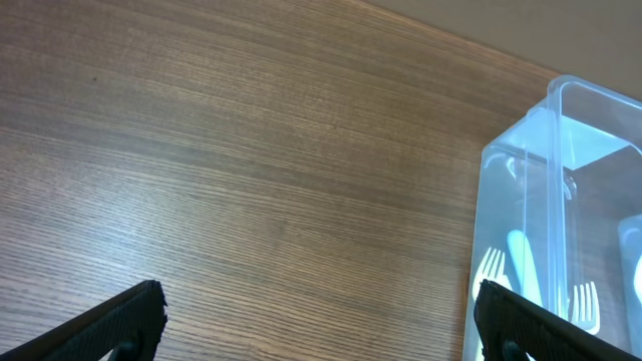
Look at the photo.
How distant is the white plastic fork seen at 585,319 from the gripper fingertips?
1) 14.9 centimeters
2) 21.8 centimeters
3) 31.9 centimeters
3
